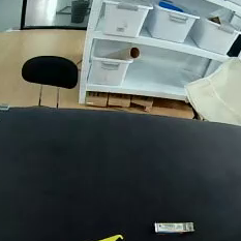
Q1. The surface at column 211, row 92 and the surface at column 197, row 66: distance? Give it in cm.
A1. My estimate is 77.1 cm.

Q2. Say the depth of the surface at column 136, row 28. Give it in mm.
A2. Close to 1308 mm.

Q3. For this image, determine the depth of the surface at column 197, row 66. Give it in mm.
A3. 2008 mm, roughly.

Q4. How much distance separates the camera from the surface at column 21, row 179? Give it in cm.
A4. I'd estimate 29.5 cm.

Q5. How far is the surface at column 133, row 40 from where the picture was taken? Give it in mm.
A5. Close to 1380 mm.

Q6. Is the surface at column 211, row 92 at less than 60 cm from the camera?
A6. no

